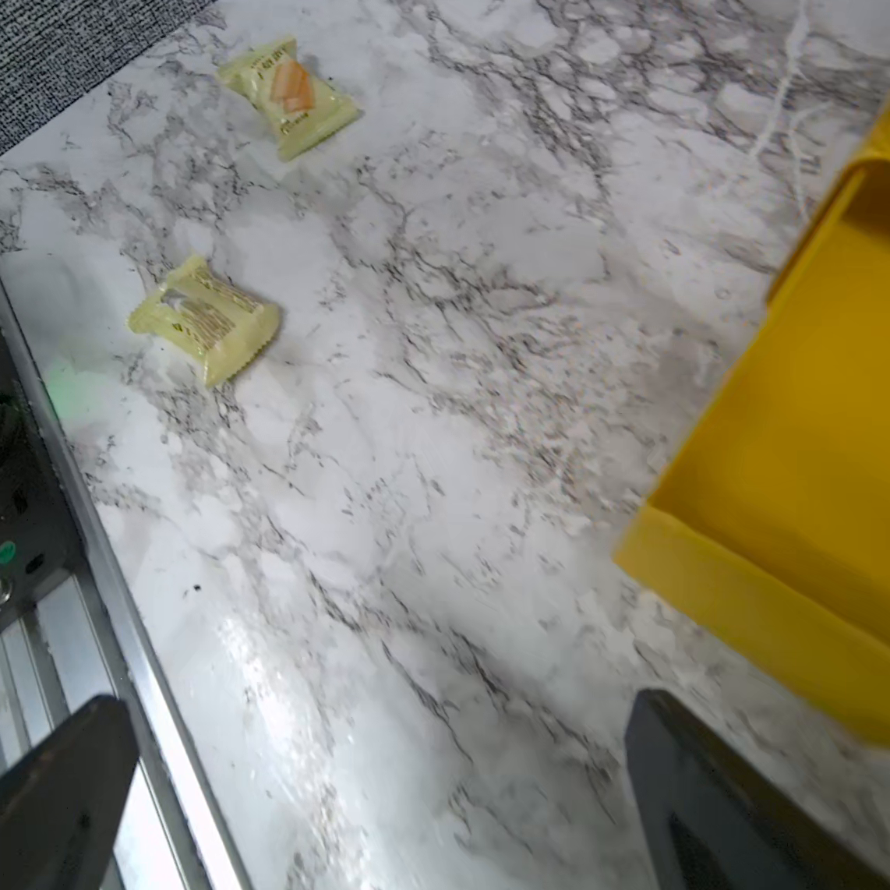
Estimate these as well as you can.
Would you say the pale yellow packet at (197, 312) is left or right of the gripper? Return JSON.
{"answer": "left"}

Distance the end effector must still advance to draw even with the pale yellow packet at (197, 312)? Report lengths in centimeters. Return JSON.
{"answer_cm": 19.8}

